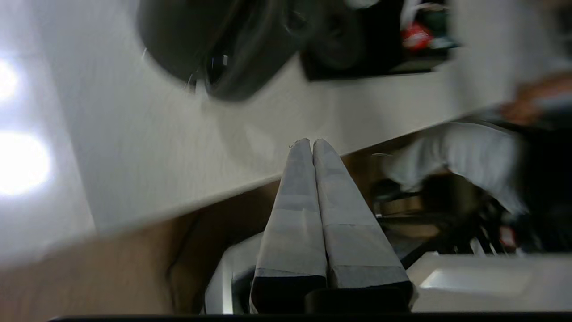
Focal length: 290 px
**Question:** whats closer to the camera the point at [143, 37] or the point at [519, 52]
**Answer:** I'd say the point at [143, 37].

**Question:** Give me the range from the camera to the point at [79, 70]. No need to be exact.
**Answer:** It's about 0.30 m away.

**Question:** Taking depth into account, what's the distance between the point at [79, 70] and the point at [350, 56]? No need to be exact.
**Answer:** approx 0.39 m

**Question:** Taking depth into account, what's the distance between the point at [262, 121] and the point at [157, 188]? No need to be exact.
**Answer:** Estimated: 0.16 m.

